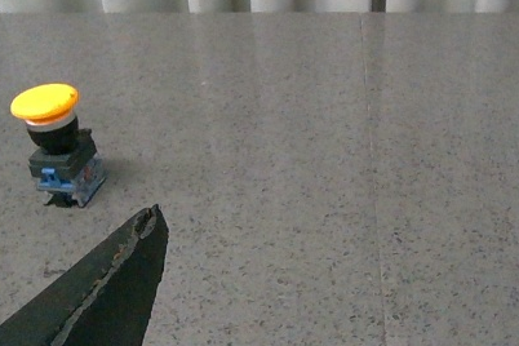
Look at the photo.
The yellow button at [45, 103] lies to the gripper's left.
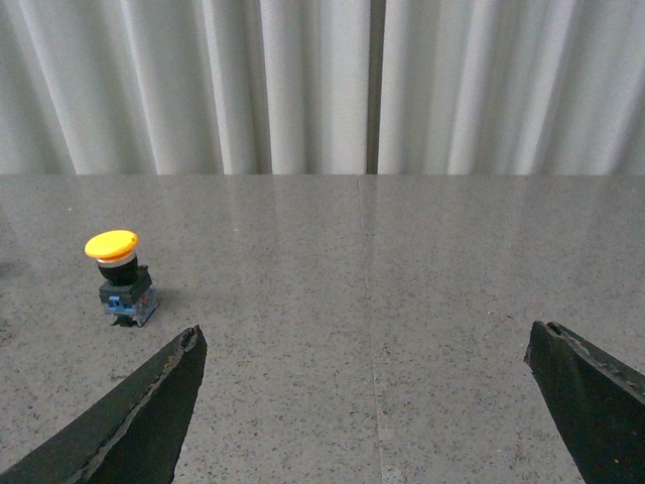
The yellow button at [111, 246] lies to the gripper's left.
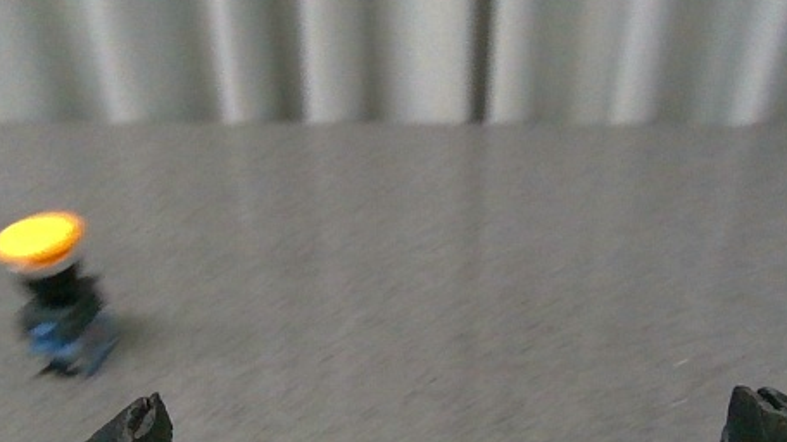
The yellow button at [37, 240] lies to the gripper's left.
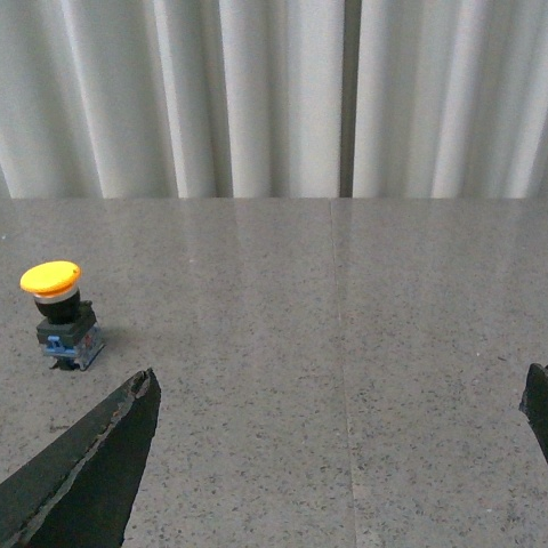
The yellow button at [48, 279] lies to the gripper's left.
